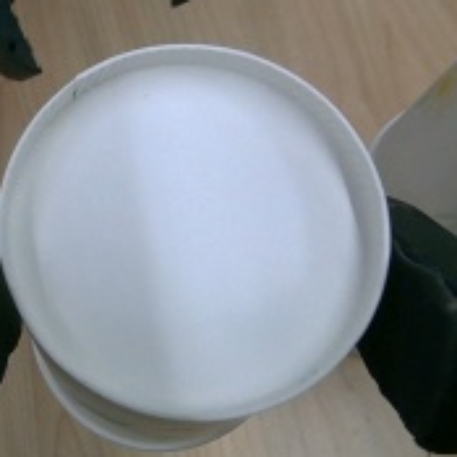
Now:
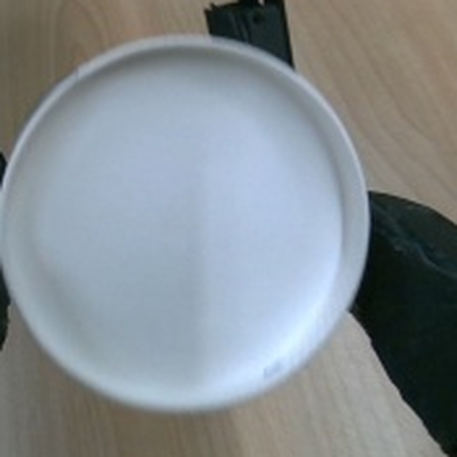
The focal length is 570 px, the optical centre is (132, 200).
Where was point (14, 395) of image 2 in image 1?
out of view
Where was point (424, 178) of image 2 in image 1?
hidden
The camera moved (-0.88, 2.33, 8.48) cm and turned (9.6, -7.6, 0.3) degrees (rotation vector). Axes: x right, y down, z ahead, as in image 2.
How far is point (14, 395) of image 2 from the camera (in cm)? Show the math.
In image 1: out of view, so can't triangulate
Estimated depth ≈ 19.1 cm
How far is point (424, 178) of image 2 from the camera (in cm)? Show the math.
In image 1: hidden, so can't triangulate
Estimated depth ≈ 21.3 cm
